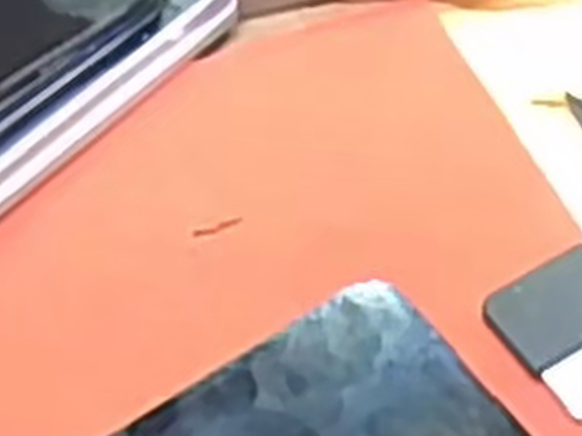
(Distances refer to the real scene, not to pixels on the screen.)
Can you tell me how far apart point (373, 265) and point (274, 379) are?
5.3cm

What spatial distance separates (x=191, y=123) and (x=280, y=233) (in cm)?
4.5

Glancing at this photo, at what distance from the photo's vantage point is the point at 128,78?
0.41 meters

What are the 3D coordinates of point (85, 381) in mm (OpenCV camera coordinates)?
(-51, 40, 360)

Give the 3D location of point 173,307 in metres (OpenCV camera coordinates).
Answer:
(-0.030, 0.023, 0.372)

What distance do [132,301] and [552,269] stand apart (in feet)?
0.36

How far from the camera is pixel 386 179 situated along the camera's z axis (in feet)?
1.29

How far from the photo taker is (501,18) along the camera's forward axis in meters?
0.44

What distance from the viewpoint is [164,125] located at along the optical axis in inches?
15.81

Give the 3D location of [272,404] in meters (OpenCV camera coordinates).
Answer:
(-0.004, 0.044, 0.336)

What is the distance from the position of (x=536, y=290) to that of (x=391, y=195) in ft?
0.16

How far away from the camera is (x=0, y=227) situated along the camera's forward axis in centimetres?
37.8

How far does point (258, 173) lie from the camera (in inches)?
15.48

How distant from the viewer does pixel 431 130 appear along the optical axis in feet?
1.33

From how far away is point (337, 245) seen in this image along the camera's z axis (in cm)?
38.2

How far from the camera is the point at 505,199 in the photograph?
0.39 meters
